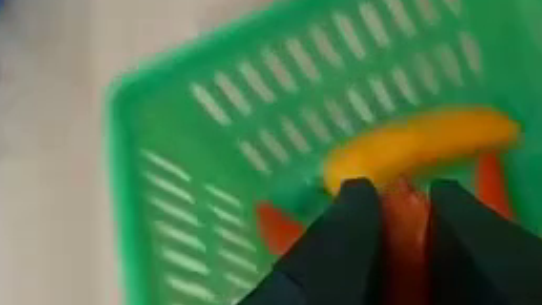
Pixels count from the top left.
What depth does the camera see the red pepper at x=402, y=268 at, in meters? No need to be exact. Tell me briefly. Somewhere near 0.09 meters.
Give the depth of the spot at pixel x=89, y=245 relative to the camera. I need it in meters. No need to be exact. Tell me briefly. 0.24 meters or so.
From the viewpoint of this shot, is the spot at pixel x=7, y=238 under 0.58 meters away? Yep.
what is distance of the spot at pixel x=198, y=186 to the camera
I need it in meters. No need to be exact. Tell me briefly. I'd estimate 0.19 meters.
